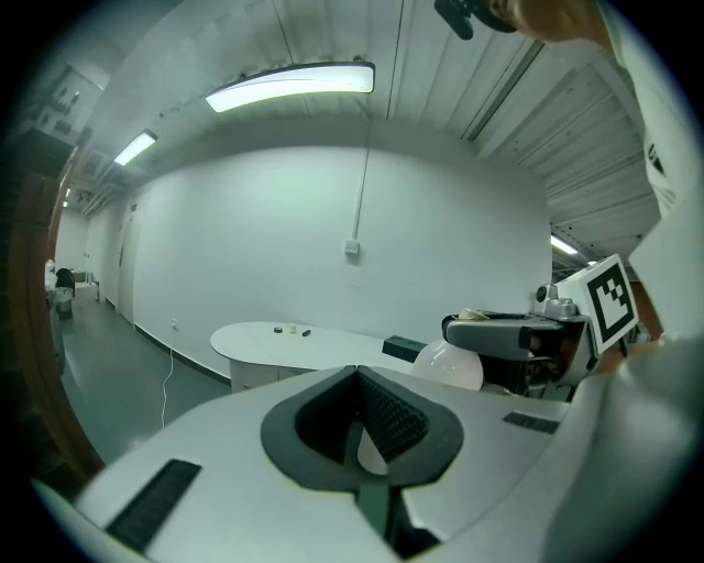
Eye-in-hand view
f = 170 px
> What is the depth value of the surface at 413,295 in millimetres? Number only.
1116
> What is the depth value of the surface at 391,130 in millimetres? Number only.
1107
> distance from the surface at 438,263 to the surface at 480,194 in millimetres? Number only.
744
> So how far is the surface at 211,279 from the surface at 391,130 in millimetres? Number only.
2010
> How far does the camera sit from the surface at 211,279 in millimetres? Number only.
1174
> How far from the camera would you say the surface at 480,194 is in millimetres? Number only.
1087
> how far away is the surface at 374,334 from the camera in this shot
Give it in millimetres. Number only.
1127
